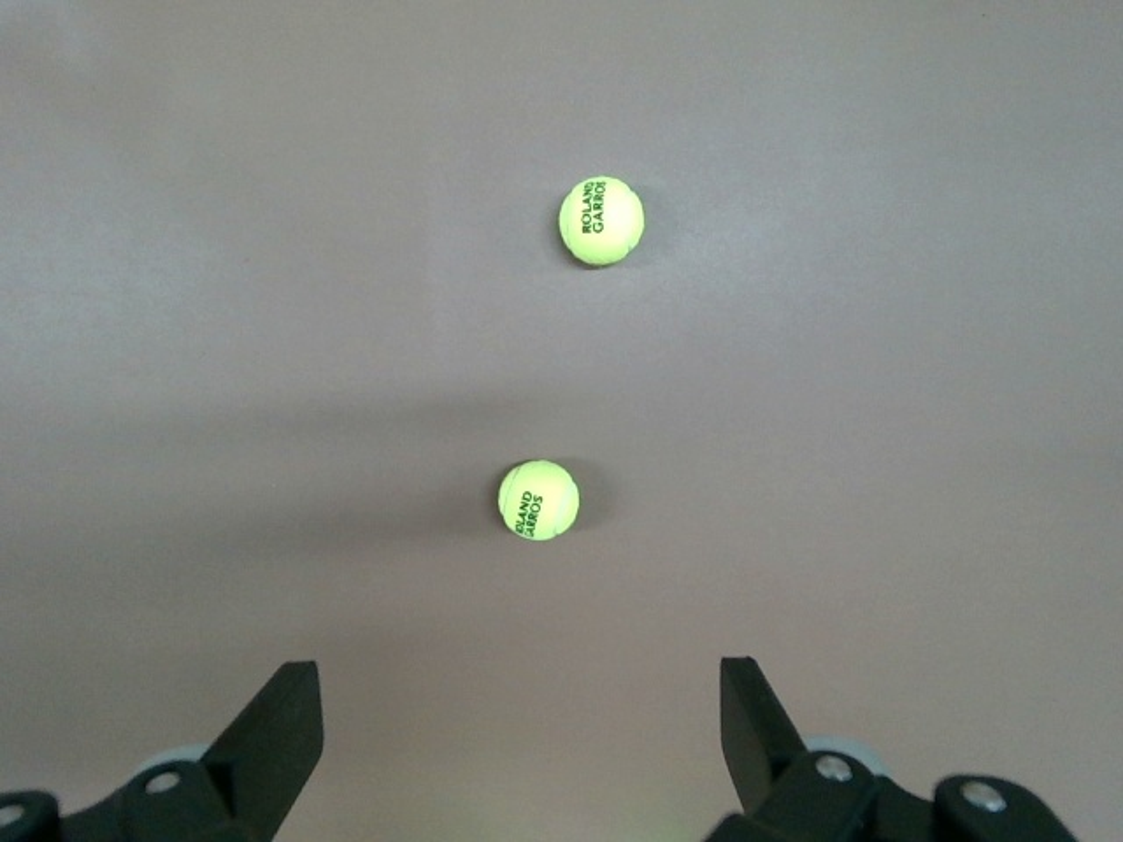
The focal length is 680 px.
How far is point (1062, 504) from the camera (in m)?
0.625
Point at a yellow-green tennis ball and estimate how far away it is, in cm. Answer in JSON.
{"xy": [602, 211], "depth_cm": 52.1}
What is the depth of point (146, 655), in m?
0.648
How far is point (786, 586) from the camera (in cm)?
63.9
